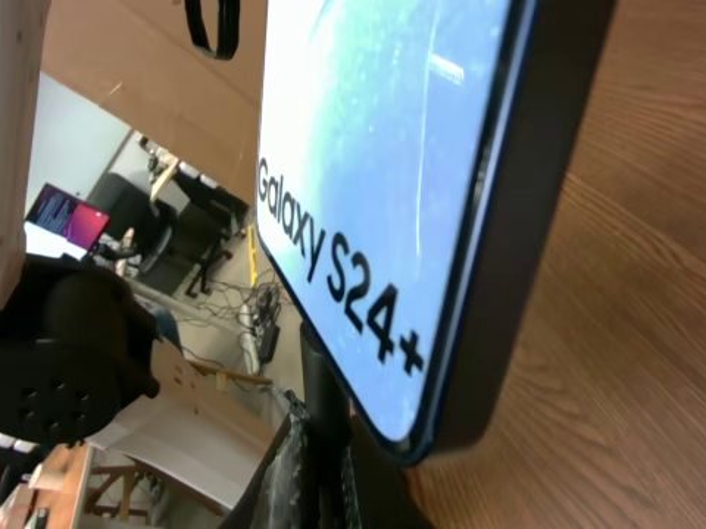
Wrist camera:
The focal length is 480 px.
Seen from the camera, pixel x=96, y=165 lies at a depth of 2909mm.
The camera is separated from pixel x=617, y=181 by 512mm.
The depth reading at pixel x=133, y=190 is 2775mm.
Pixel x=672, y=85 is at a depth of 517mm.
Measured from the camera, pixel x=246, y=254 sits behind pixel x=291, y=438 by 2905mm.
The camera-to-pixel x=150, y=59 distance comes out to 645mm.
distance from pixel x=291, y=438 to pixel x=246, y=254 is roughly 2981mm
